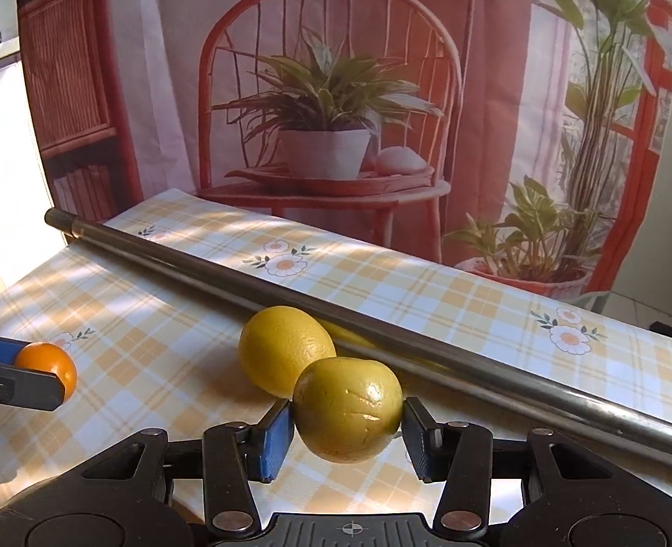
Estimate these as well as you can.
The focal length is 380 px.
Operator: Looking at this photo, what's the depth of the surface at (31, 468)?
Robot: 18.1 centimeters
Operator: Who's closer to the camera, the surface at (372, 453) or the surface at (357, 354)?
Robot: the surface at (372, 453)
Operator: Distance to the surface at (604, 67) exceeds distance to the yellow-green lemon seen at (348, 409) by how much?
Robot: 37.7 centimeters
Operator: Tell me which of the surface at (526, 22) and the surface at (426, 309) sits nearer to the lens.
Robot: the surface at (426, 309)
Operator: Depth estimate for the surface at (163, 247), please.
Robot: 36.0 centimeters
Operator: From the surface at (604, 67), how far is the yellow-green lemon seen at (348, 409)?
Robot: 74.2 centimeters
